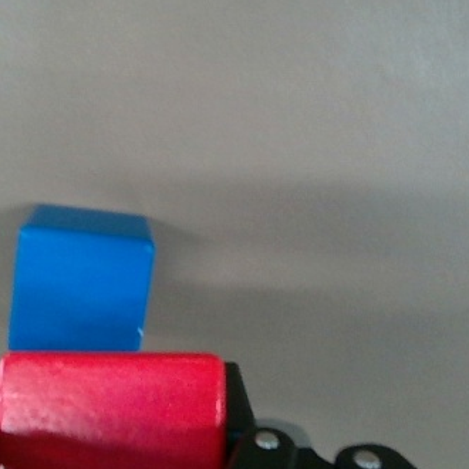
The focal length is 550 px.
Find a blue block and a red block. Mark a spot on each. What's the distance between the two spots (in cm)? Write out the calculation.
Blue block: at (83, 260), depth ≈ 20.4 cm
Red block: at (108, 439), depth ≈ 11.9 cm
Gap across the image ≈ 3.4 cm
Depth gap = 20.4 - 11.9 = 8.5 cm
Straight-line distance = sqrt(gap across the image^2 + depth gap^2) = sqrt(3.4^2 + 8.5^2) = 9.2 cm
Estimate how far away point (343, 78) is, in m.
0.25
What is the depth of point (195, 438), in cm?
12.0
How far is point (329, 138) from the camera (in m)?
0.25
